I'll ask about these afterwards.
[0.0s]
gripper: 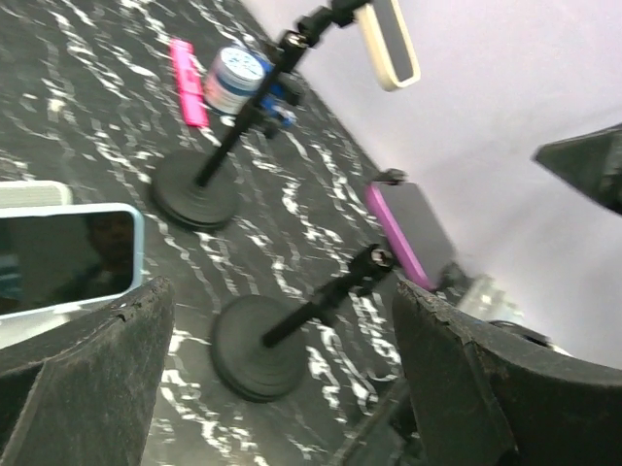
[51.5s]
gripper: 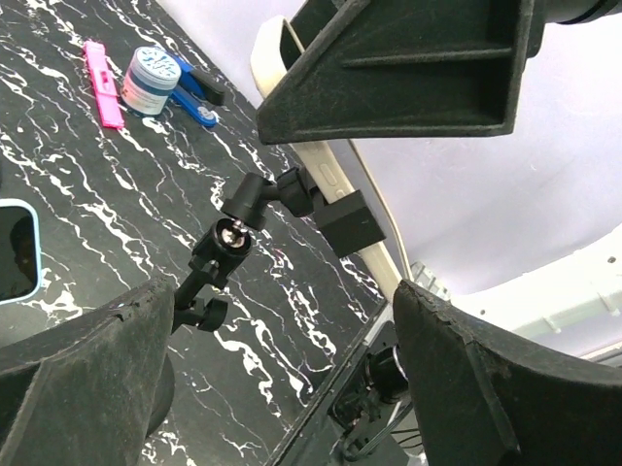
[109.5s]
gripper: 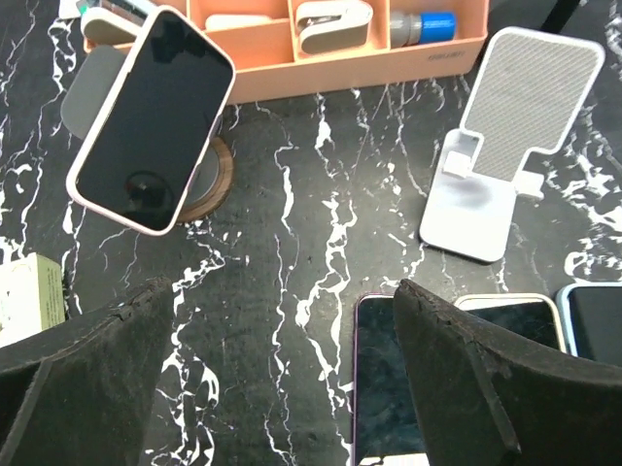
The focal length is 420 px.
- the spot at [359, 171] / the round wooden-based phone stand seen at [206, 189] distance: 13.4 centimetres
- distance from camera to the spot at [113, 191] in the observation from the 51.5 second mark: 47.8 centimetres
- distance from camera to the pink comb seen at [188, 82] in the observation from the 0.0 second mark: 58.4 centimetres
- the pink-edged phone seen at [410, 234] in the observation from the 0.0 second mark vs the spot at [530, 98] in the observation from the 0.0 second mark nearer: the pink-edged phone seen at [410, 234] in the observation from the 0.0 second mark
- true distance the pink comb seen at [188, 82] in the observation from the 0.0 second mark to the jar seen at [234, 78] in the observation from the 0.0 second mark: 7.3 centimetres
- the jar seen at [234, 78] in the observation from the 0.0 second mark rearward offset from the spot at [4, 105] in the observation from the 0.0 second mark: 13.8 centimetres
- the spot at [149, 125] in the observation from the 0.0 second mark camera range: 51.8 centimetres
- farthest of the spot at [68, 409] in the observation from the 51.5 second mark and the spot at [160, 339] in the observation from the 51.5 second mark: the spot at [160, 339] in the observation from the 51.5 second mark
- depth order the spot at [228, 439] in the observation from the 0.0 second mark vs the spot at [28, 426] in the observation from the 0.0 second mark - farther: the spot at [228, 439] in the observation from the 0.0 second mark
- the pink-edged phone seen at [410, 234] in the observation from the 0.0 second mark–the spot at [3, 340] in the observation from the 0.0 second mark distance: 31.3 centimetres
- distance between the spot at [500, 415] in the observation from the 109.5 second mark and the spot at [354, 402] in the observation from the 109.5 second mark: 24.2 centimetres
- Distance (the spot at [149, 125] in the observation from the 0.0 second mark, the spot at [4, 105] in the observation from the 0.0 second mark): 15.3 centimetres
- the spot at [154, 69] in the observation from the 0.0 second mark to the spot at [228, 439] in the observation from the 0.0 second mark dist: 48.6 centimetres
